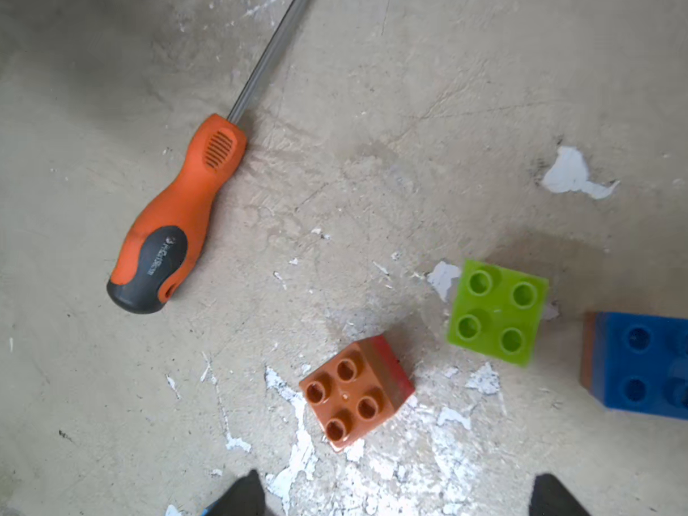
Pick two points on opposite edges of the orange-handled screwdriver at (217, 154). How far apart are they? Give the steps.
Actual size ≈ 17.9 cm
Edge pixels: (125, 309), (301, 14)
Size in the image = √((301 - 125)² + (309 - 14)²) = 344 px
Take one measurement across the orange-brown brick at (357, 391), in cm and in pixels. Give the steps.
Actual size ≈ 3.1 cm
Edge pixels: (335, 356), (379, 424)
Size in the image = √((379 - 335)² + (424 - 356)²) = 81 px
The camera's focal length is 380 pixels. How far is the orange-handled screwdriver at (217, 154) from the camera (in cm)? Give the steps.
Distance from the camera = focal length · actual size / size in the image = 380 · 17.9 / 344 = 19.8 cm
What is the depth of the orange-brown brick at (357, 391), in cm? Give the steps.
Distance from the camera = focal length · actual size / size in the image = 380 · 3.1 / 81 = 14.5 cm
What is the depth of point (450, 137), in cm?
19.1
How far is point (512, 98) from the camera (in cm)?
18.5
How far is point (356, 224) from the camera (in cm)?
20.1
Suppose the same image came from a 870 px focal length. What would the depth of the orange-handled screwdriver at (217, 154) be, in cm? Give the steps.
Distance from the camera = focal length · actual size / size in the image = 870 · 17.9 / 344 = 45.3 cm
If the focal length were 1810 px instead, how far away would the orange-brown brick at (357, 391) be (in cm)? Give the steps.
Distance from the camera = focal length · actual size / size in the image = 1810 · 3.1 / 81 = 69.3 cm
